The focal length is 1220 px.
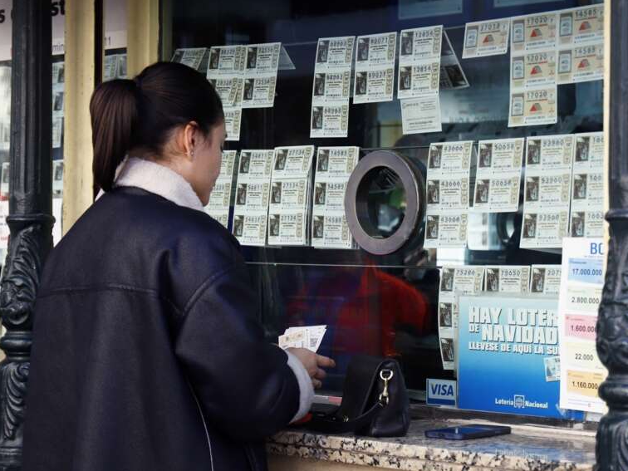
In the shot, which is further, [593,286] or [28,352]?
[28,352]

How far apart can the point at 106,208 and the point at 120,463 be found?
1.99 feet

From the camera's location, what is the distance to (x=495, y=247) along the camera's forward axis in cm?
384

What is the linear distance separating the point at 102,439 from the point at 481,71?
1.76 metres

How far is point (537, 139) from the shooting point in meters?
3.77

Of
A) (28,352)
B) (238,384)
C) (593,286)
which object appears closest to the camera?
(238,384)

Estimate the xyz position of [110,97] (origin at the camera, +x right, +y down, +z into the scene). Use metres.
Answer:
(-0.49, -0.34, 2.99)

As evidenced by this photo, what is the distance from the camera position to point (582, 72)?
144 inches

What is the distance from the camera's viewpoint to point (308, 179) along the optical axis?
4.32 metres

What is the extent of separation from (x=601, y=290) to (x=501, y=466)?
54cm

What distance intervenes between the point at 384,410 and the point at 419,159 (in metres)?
0.99

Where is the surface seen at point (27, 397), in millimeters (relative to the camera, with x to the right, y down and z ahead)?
(-715, 405, 3096)

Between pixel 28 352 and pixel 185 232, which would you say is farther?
pixel 28 352

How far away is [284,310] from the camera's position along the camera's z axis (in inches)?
172

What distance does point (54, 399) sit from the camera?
3.04m

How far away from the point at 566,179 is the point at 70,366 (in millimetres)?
1605

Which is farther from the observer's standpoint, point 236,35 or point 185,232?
point 236,35

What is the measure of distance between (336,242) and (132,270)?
4.71ft

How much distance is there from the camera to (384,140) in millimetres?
4128

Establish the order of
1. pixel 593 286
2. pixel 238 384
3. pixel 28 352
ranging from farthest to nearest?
pixel 28 352 → pixel 593 286 → pixel 238 384

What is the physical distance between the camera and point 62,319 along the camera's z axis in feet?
9.86

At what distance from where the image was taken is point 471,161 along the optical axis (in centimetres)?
392

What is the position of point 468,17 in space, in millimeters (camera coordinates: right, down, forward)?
(506, -714, 3946)
